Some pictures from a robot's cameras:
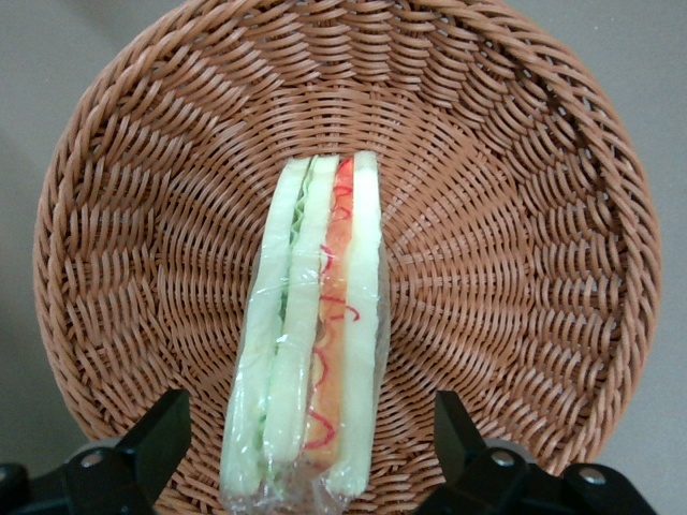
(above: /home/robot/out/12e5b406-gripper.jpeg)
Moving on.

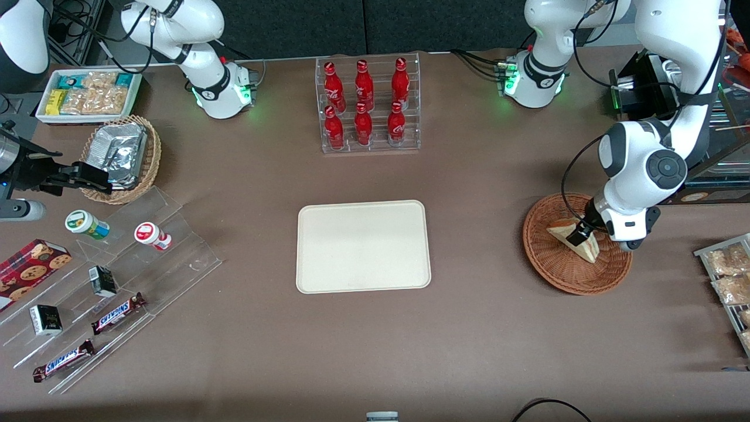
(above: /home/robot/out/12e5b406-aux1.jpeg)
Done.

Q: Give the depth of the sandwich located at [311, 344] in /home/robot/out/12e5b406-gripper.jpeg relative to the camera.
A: 0.15 m.
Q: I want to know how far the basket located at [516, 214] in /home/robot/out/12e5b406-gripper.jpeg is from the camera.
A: 0.22 m.
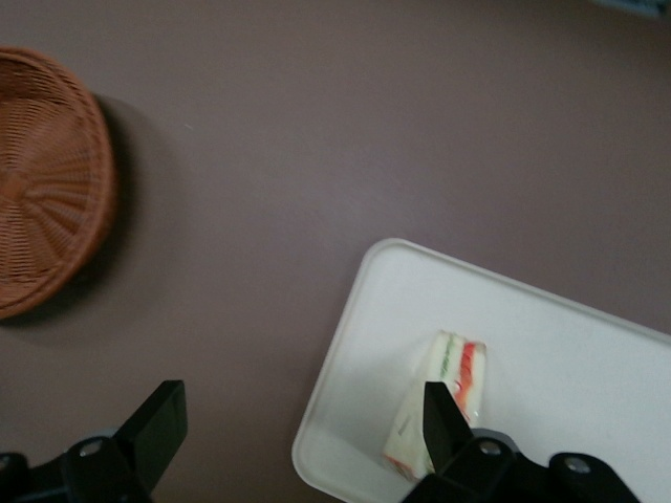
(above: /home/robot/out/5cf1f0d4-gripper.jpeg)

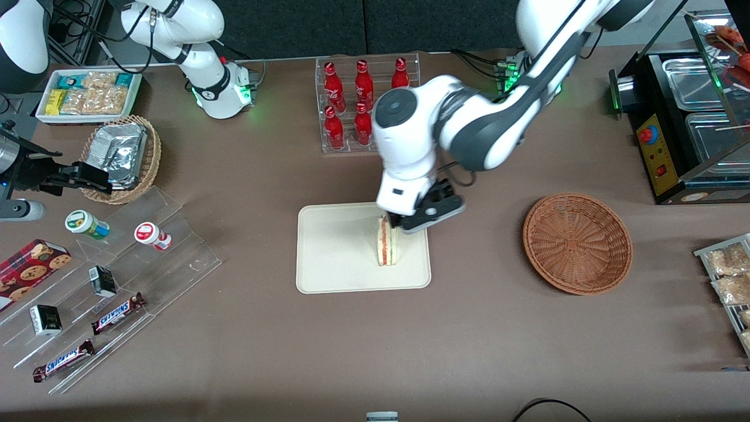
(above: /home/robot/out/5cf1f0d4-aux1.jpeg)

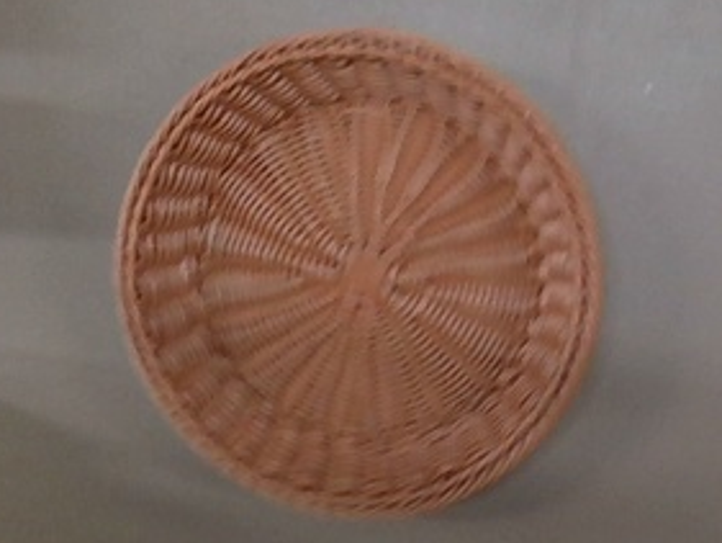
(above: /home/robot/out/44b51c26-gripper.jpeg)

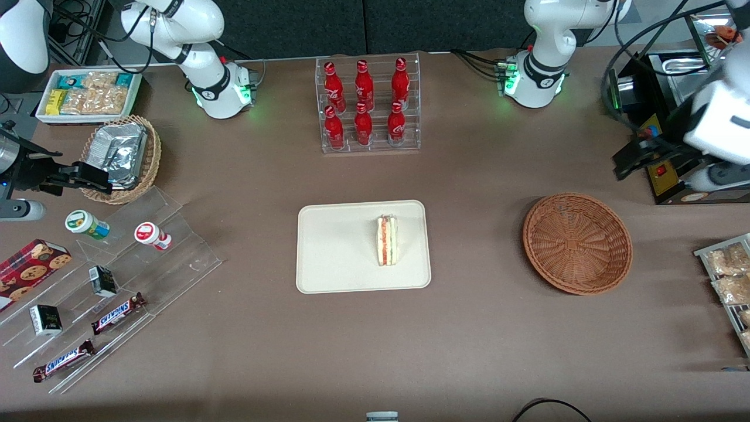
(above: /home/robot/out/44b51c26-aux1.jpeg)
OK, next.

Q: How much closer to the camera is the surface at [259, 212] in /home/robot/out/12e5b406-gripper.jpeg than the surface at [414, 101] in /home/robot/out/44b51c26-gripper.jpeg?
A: 0.39 m.
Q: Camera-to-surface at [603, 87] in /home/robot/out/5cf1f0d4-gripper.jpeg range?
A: 0.40 m.
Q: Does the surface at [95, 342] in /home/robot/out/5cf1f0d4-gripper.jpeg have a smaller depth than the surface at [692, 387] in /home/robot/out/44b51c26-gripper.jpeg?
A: Yes.
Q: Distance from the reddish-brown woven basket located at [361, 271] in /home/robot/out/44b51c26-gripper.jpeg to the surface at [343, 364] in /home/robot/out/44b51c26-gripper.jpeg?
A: 0.06 m.
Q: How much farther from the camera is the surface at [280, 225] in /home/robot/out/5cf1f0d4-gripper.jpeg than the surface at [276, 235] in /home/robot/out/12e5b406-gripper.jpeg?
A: 0.26 m.
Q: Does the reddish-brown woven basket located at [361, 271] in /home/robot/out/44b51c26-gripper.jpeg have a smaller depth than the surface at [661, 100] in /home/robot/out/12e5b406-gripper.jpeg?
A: No.
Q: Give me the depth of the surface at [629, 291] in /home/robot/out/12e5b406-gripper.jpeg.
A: 0.19 m.
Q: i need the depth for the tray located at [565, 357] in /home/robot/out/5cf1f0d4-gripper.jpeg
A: 0.39 m.
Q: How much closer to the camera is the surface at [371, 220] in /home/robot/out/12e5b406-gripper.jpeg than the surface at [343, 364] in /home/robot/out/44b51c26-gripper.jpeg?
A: 0.48 m.
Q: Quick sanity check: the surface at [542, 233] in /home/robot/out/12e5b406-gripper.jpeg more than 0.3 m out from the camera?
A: No.
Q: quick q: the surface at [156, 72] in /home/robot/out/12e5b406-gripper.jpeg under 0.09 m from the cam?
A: No.
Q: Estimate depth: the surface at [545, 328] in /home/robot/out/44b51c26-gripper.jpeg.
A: 0.61 m.
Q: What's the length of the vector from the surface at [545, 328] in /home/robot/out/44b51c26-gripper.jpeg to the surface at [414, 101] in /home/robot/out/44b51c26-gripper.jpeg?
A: 0.16 m.
